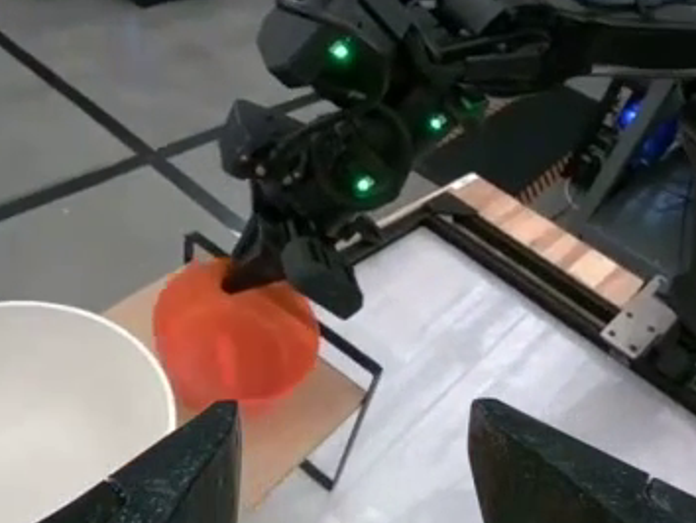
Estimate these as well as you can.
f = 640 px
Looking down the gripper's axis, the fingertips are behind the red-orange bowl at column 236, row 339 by 33 cm.
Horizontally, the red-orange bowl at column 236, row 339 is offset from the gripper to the left.
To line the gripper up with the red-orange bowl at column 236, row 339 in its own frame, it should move 6 cm to the left and 11 cm down.
